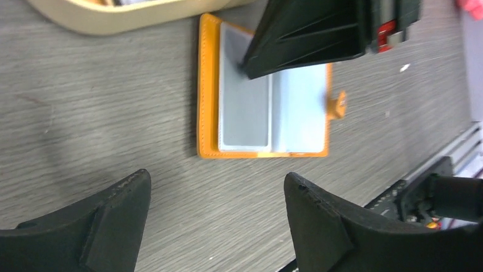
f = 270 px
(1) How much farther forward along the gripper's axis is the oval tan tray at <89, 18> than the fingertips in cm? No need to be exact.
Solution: about 5 cm
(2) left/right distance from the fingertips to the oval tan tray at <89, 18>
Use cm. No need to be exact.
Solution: left by 6 cm
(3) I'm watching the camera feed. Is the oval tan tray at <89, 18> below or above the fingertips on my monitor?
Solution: above
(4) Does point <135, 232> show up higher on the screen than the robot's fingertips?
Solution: no
